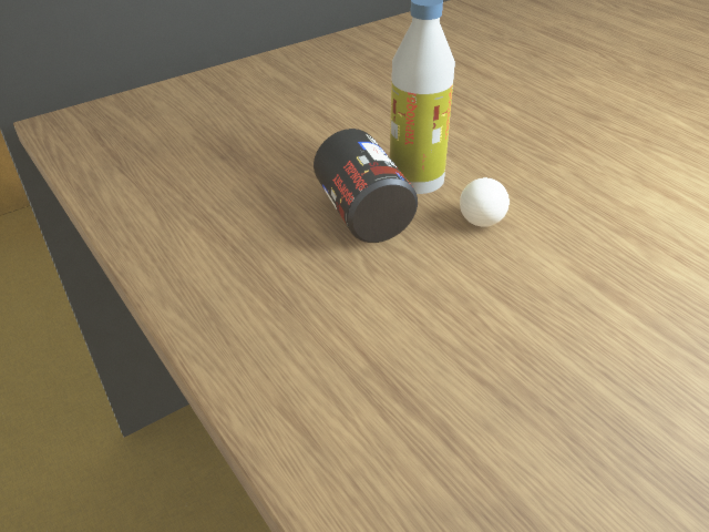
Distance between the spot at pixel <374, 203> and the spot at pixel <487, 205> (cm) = 11.4
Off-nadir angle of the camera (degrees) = 49
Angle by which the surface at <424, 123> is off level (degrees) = 90
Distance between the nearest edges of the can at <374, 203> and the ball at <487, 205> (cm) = 4.8
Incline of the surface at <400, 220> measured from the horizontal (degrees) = 90
